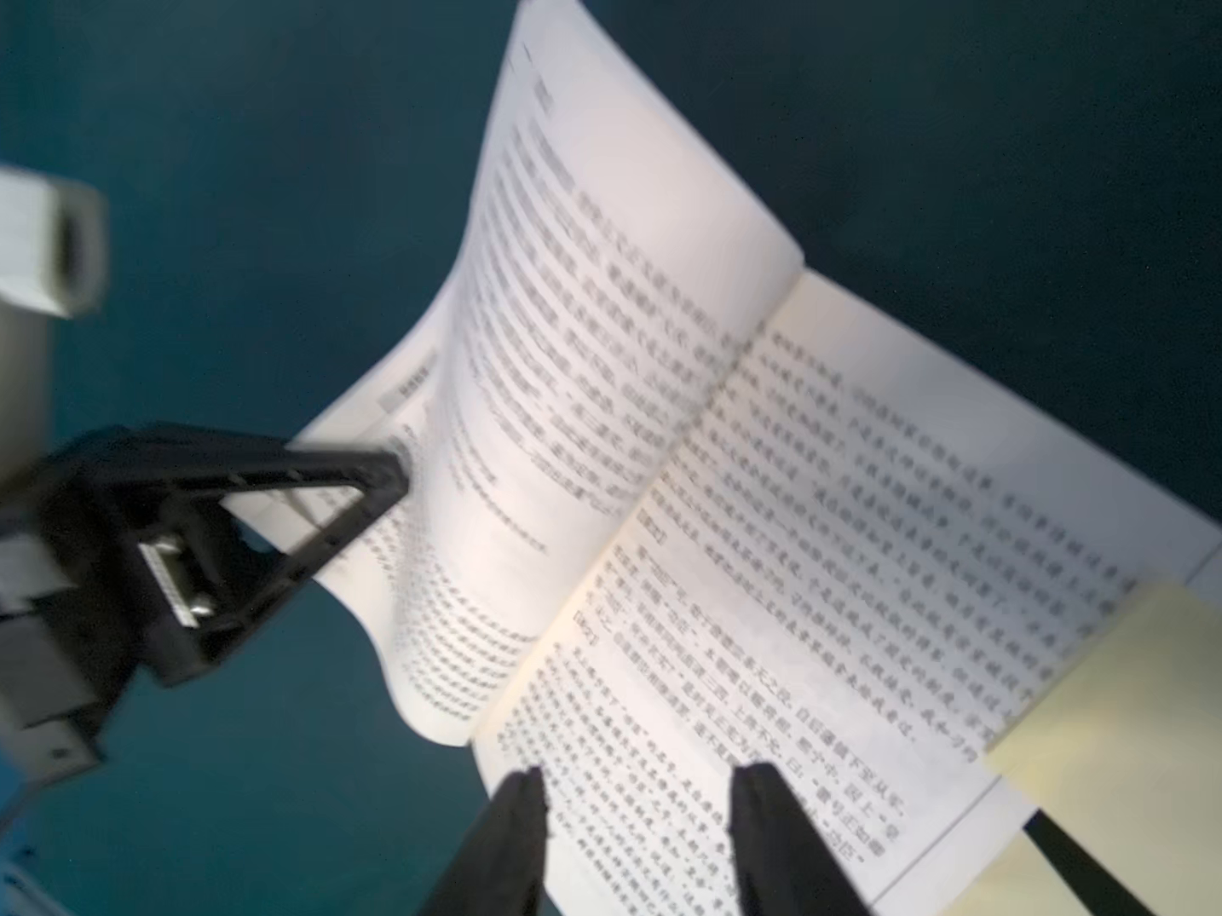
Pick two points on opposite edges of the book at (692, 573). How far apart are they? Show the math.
Physical span ≈ 23.6 cm
Endpoints: (402, 340), (1015, 834)
Span in the image = √((1015 − 402)² + (834 − 340)²) = 787 px
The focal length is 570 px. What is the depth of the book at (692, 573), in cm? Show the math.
Depth = focal length × physical span ÷ span in the image = 570 × 23.6 ÷ 787 = 17.1 cm
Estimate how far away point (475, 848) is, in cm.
8.4
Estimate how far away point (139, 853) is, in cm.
37.5
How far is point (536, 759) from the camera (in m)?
0.206
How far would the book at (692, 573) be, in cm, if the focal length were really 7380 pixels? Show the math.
Depth = focal length × physical span ÷ span in the image = 7380 × 23.6 ÷ 787 = 221.3 cm
